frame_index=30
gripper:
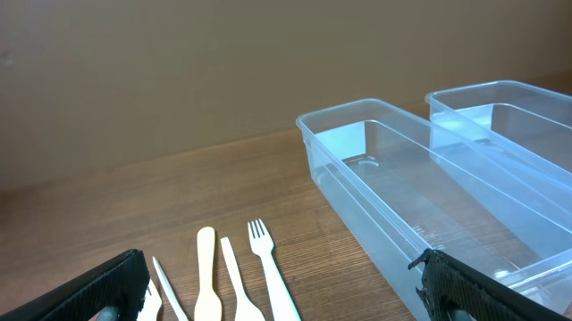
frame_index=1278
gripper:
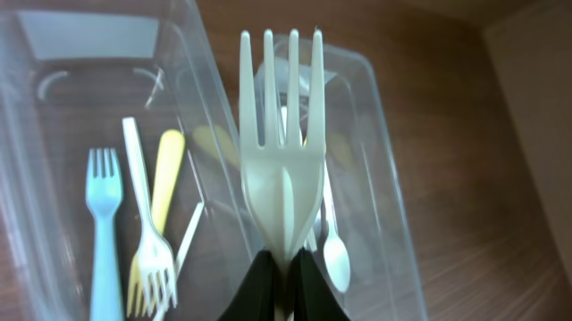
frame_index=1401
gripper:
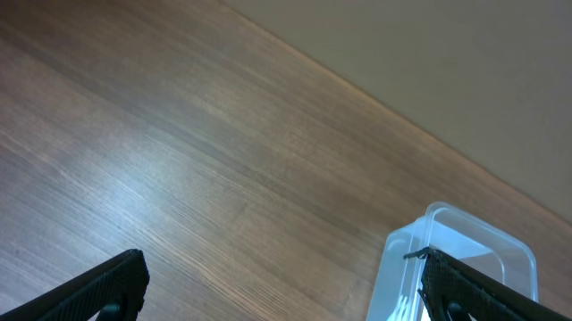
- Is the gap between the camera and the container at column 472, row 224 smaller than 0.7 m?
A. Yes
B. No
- A. Yes
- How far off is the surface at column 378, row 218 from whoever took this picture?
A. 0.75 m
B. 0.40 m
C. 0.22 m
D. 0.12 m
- B. 0.40 m
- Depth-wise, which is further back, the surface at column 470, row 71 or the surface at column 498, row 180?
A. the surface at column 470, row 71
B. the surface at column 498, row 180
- B. the surface at column 498, row 180
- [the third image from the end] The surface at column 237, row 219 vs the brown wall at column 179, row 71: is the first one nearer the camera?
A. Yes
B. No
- A. Yes
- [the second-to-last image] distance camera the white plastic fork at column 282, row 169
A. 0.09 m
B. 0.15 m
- A. 0.09 m
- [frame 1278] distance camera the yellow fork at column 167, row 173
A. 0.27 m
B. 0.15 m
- A. 0.27 m
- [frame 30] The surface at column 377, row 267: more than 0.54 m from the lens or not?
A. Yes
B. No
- B. No
